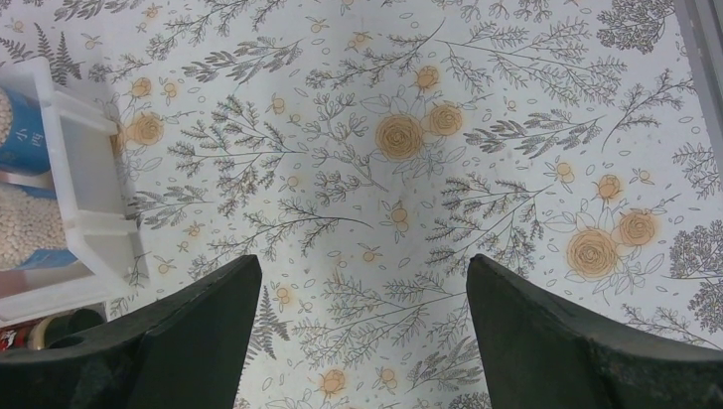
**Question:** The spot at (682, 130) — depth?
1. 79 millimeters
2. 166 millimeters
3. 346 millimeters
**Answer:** 3. 346 millimeters

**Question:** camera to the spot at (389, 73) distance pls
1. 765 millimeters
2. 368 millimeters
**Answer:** 2. 368 millimeters

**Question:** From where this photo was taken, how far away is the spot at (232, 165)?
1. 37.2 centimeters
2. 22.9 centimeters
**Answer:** 1. 37.2 centimeters

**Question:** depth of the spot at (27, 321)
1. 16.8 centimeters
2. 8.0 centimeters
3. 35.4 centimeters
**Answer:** 3. 35.4 centimeters

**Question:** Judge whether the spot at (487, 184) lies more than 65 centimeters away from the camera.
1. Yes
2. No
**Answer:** 2. No

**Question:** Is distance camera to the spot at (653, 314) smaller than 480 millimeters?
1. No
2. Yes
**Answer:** 2. Yes

